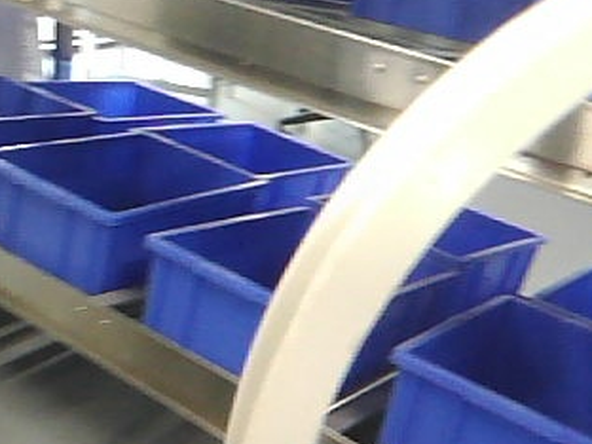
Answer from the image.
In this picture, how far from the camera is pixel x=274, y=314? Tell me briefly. 0.10 m from the camera.
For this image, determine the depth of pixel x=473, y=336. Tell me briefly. 1.56 m or so.
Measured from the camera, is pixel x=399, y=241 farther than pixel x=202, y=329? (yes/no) No.
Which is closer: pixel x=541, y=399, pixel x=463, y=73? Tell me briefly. Pixel x=463, y=73 is closer.
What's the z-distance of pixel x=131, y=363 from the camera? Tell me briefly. Its depth is about 1.61 m.
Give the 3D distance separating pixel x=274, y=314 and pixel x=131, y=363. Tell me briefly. They're about 1.56 m apart.
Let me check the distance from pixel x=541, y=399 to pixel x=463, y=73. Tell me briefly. Around 1.65 m.
